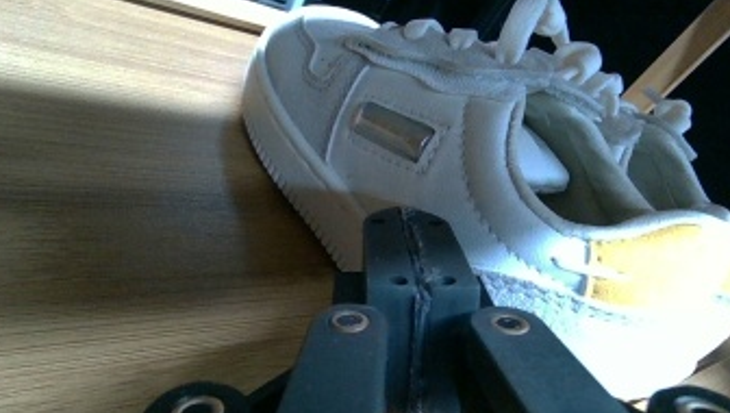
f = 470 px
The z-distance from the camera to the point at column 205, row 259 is 11 cm.
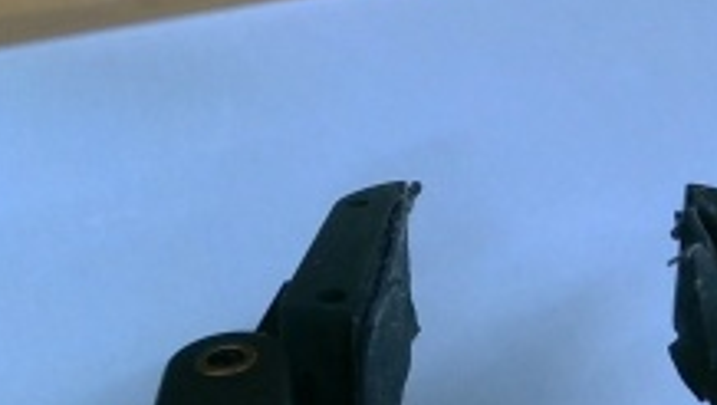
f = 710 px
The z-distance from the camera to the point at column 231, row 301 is 15 cm.
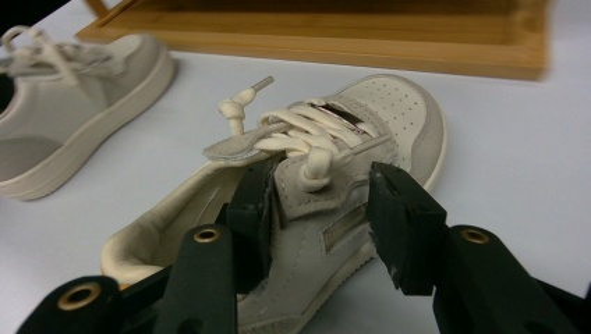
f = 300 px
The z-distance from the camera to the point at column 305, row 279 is 9 cm.
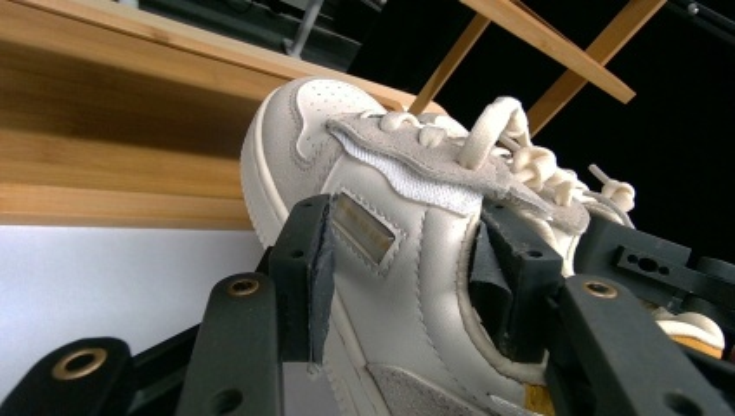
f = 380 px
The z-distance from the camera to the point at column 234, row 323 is 6 cm.
